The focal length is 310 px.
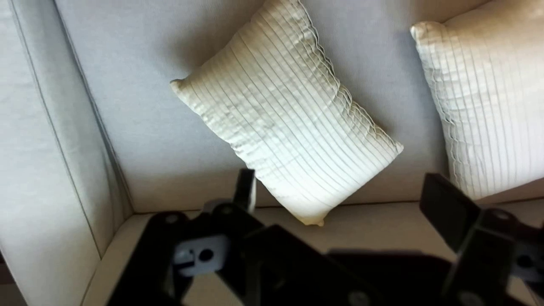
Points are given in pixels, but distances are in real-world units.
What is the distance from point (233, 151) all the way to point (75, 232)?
1.290ft

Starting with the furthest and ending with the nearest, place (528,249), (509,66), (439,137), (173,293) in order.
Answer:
(439,137) > (509,66) > (528,249) > (173,293)

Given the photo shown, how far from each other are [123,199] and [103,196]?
0.063 meters

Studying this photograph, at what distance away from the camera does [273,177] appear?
23.33 inches

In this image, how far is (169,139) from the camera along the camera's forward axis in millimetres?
707

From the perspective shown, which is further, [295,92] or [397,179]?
[397,179]

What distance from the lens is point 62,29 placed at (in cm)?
60.8

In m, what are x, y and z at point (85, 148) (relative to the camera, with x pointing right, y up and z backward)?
(-0.402, 0.009, -0.666)

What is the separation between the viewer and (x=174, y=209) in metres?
0.782

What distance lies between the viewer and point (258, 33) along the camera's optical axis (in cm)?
51.6

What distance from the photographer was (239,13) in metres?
0.596

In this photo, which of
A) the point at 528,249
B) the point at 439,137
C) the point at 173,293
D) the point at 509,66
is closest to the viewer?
the point at 173,293

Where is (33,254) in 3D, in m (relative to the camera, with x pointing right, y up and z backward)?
(-0.551, -0.233, -0.715)

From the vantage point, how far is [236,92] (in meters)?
0.534

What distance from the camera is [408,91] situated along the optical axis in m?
0.654

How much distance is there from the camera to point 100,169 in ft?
2.314

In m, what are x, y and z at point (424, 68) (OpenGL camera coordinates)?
(0.285, 0.161, -0.593)

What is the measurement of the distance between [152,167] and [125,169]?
67mm

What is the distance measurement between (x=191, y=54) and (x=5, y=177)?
1.522ft

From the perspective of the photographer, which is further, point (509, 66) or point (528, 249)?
point (509, 66)

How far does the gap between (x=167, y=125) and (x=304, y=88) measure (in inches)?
13.22

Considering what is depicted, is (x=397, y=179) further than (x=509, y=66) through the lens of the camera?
Yes

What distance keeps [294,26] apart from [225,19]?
0.530ft
